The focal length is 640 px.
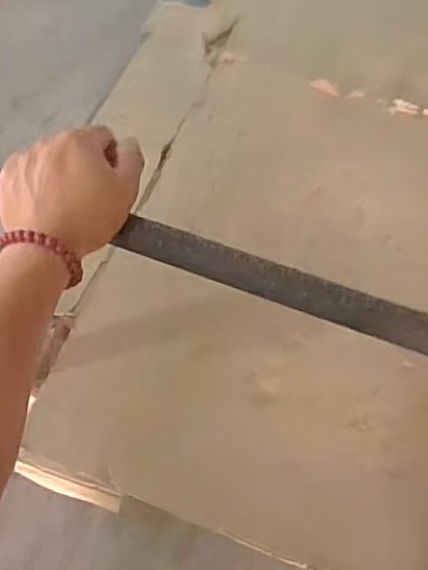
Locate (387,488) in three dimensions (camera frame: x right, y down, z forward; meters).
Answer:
(0.287, 0.348, 1.120)

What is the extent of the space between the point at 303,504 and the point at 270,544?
0.298ft

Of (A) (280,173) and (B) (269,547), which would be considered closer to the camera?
(B) (269,547)

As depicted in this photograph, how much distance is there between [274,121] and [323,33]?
1.231 feet

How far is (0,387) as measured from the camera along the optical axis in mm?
367

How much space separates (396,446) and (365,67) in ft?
3.48

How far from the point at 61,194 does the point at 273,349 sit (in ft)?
2.63

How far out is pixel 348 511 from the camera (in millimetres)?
1111

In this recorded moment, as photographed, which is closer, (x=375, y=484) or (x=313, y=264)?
(x=375, y=484)

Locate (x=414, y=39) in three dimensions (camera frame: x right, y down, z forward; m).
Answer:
(0.523, -0.651, 1.884)

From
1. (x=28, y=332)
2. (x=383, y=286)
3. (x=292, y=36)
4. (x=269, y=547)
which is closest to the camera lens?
(x=28, y=332)

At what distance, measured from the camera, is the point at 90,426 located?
1082 millimetres

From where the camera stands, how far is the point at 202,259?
1.524 feet

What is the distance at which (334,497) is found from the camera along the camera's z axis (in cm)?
112.4

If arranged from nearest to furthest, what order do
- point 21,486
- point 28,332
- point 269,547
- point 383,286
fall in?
point 28,332, point 269,547, point 21,486, point 383,286

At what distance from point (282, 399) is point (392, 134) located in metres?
0.79

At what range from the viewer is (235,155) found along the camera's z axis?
1.55 metres

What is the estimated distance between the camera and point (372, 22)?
1905 mm

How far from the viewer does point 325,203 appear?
1.47 metres

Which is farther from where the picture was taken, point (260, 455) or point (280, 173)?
point (280, 173)

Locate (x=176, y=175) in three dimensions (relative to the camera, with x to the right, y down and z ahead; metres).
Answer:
(-0.091, -0.245, 1.496)

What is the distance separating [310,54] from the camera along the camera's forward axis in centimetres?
177.3

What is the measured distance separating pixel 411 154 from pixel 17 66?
1306 millimetres
